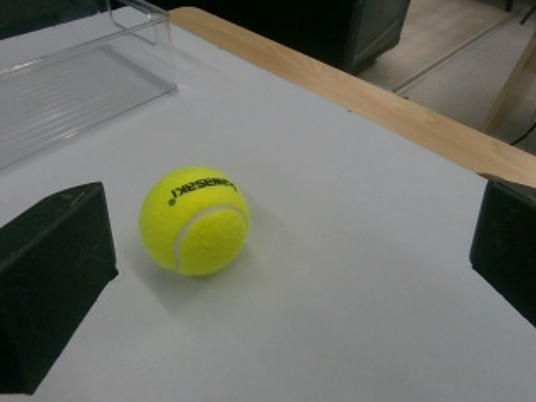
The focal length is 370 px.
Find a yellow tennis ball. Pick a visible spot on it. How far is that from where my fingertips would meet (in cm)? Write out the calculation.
Where the fingertips would meet: at (294, 222), depth ~ 11.2 cm
Yellow tennis ball: at (193, 223), depth ~ 19.8 cm
Ahead = object depth - fingertip depth = 19.8 - 11.2 = 8.6 cm
Right of the fingertips ~ -4.8 cm
Down from the fingertips ~ 0.6 cm
Total distance = sqrt(ahead**2 + right**2 + down**2) = sqrt(8.6**2 + (-4.8)**2 + 0.6**2) = 9.9 cm
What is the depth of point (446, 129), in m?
0.40
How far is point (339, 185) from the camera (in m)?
0.30
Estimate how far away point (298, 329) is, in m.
0.22
